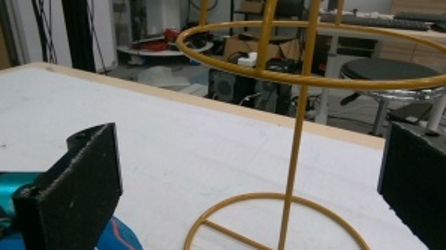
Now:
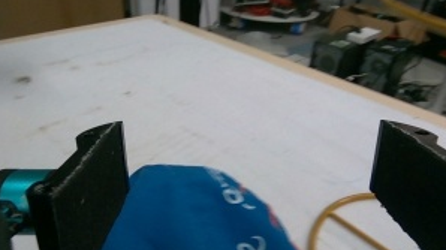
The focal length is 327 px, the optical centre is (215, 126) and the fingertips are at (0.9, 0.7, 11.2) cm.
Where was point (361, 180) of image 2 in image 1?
[231, 186]
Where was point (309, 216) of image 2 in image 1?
[184, 227]
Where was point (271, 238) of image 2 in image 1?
[109, 248]
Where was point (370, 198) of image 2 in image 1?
[239, 200]
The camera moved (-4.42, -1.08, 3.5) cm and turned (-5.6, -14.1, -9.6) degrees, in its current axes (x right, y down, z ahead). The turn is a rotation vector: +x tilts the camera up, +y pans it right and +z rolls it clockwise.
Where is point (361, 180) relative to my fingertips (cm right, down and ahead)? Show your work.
In image 1: (231, 186)
Lens distortion: small
With the camera's turn undone = (231, 186) rotated by (5.6, 14.1, 9.6) degrees = (305, 164)
Parallax in x = 305 - 361 = -56 px
Pixels from centre = 305 - 215 = 90 px
Depth = (focal length × move right - pixels from centre × move ahead) / parallax = (327 × (-4.42) - 90 × 3.5) / (-56) = (-1445.34 - 315) / (-56) = -1760.34 / (-56) = 31.4 cm
Right of the camera = (x - centre x) × depth / focal length = (361 - 215) × 31.4 / 327 = 14.0 cm
Down from the camera = (y - centre y) × depth / focal length = (180 - 126) × 31.4 / 327 = 5.2 cm
Offset = (right, down, depth) - fingertips = (14.0, 5.2, 31.4) - (0.9, 0.7, 11.2) = (13.1, 4.5, 20.2) cm
Between the fingers? no
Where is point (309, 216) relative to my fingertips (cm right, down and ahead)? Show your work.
In image 1: (184, 227)
Lens distortion: small
With the camera's turn undone = (184, 227) rotated by (5.6, 14.1, 9.6) degrees = (251, 193)
Parallax in x = 251 - 309 = -58 px
Pixels from centre = 251 - 215 = 36 px
Depth = (focal length × move right - pixels from centre × move ahead) / parallax = (327 × (-4.42) - 36 × 3.5) / (-58) = (-1445.34 - 126) / (-58) = -1571.34 / (-58) = 27.1 cm
Right of the camera = (x - centre x) × depth / focal length = (309 - 215) × 27.1 / 327 = 7.8 cm
Down from the camera = (y - centre y) × depth / focal length = (216 - 126) × 27.1 / 327 = 7.5 cm
Offset = (right, down, depth) - fingertips = (7.8, 7.5, 27.1) - (0.9, 0.7, 11.2) = (6.9, 6.8, 15.9) cm
Between the fingers? no
